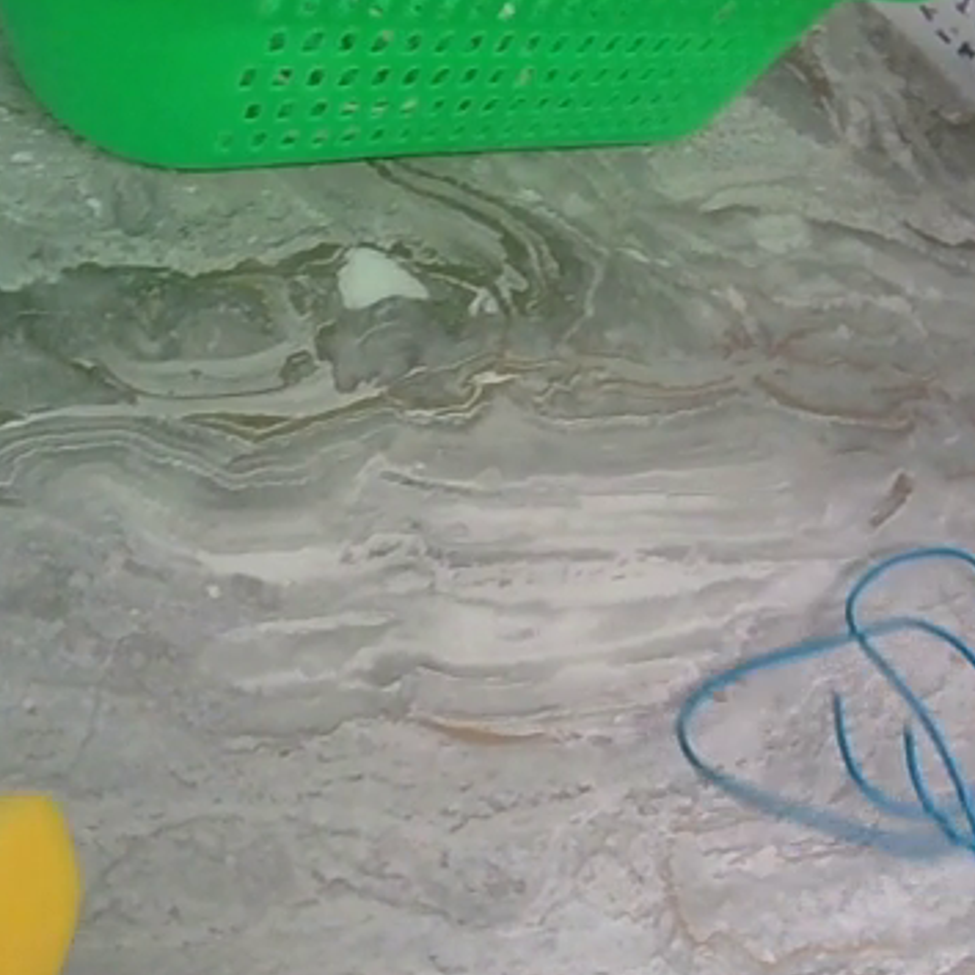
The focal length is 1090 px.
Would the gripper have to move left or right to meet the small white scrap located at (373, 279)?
left

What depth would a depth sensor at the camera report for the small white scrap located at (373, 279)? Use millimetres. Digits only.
262

